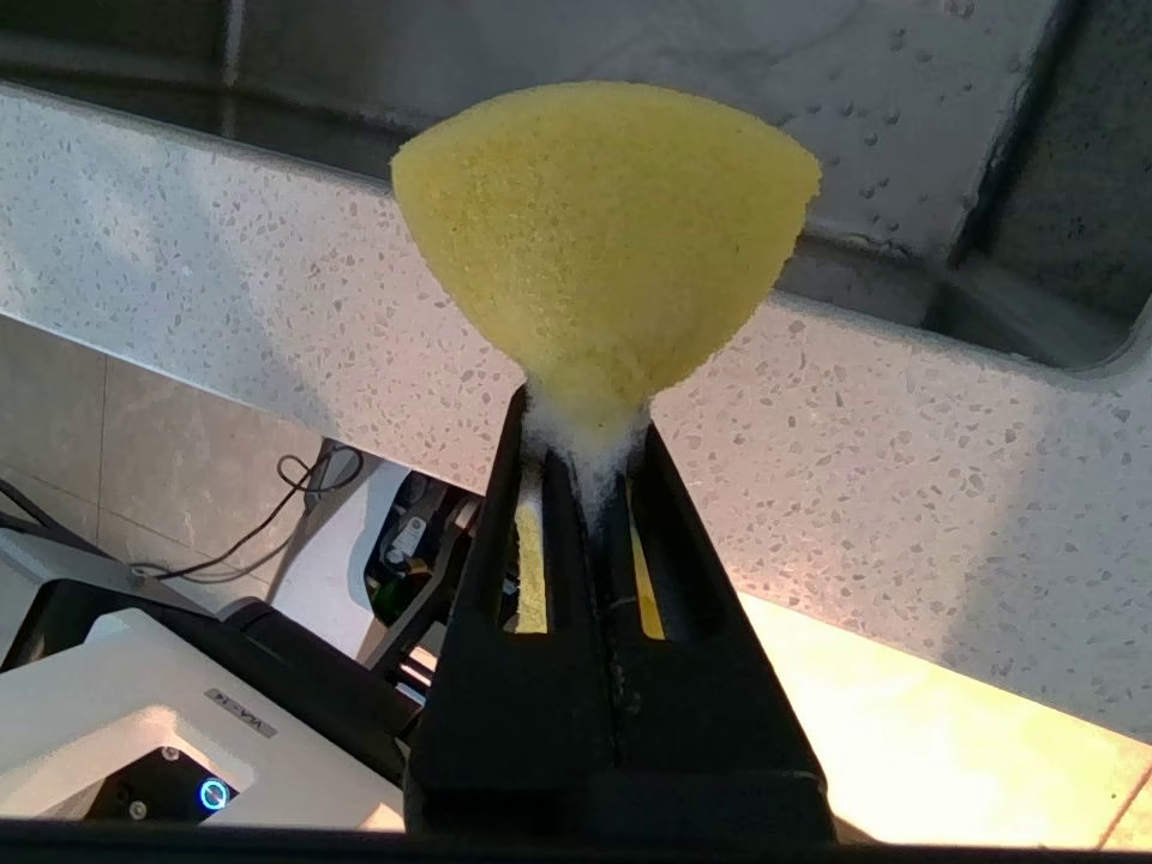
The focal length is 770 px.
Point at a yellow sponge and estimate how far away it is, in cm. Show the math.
Location: (603, 199)
Edges: (474, 325), (724, 106)
Apparent span = √((724 - 474)² + (325 - 106)²) = 332 px
Real span ≈ 4.2 cm
Depth = focal length × real span / apparent span = 770 × 4.2 / 332 = 9.7 cm
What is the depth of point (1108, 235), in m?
0.261
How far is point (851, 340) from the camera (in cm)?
24.5
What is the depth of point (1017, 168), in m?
0.374
